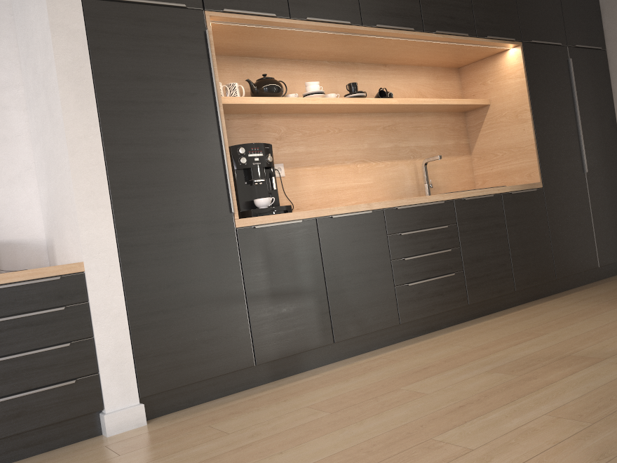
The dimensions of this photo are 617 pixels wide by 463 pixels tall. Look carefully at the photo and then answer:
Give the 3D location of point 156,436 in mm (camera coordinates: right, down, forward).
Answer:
(-623, 837, 2538)

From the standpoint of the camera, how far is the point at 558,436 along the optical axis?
1933 millimetres

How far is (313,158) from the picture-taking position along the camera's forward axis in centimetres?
415

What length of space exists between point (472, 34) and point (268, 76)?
1.47 m

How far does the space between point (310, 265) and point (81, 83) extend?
1.44 m

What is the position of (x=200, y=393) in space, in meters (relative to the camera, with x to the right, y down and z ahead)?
(-0.51, 0.77, 2.96)

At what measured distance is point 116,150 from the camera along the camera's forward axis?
2766 millimetres

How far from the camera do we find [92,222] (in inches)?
105

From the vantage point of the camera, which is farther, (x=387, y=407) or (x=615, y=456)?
(x=387, y=407)

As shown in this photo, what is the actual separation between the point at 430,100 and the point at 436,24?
0.58 metres

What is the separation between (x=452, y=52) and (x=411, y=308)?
1.99 meters

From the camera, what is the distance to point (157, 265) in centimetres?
283

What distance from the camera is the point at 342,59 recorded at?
14.1ft

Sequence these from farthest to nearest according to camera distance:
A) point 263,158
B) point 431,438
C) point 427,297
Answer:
point 427,297, point 263,158, point 431,438

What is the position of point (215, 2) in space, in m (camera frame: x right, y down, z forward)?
(-0.47, -1.15, 3.12)

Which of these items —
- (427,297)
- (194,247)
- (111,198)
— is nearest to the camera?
(111,198)

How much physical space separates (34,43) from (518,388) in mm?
2603

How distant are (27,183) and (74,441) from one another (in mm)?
1294

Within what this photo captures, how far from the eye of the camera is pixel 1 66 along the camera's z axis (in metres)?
3.07

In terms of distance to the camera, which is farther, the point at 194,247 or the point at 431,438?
the point at 194,247

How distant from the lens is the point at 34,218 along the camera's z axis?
122 inches

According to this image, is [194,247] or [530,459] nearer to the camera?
[530,459]

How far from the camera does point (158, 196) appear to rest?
2.86 metres
